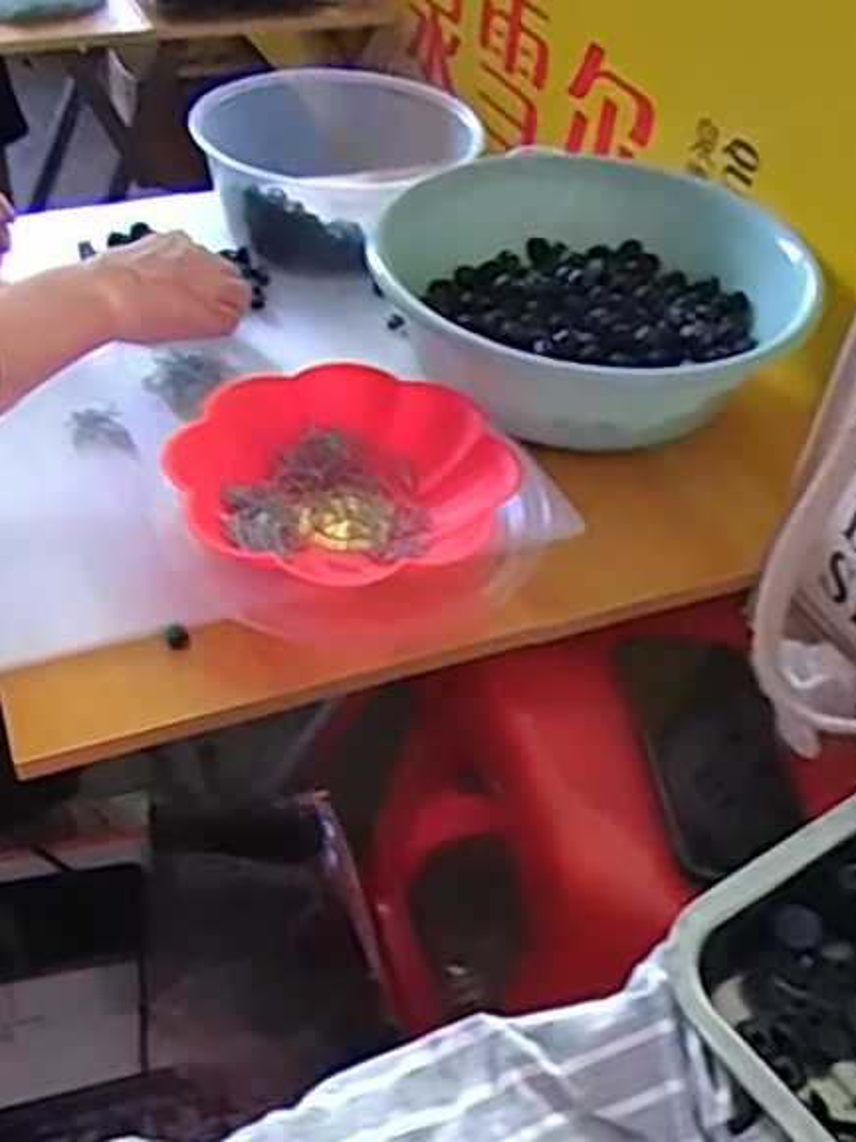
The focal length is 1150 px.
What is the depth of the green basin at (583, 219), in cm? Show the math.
Edge pixels: (367, 265), (818, 320)
Real span ≈ 32.4 cm
Apparent span = √((818 − 367)² + (320 − 265)²) = 454 px
Distance = focal length × real span ÷ apparent span = 1150 × 32.4 ÷ 454 = 82.1 cm
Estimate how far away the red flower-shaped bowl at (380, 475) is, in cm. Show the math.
Edge pixels: (181, 504), (513, 449)
Real span ≈ 20.8 cm
Apparent span = √((513 − 181)² + (504 − 449)²) = 337 px
Distance = focal length × real span ÷ apparent span = 1150 × 20.8 ÷ 337 = 71.0 cm
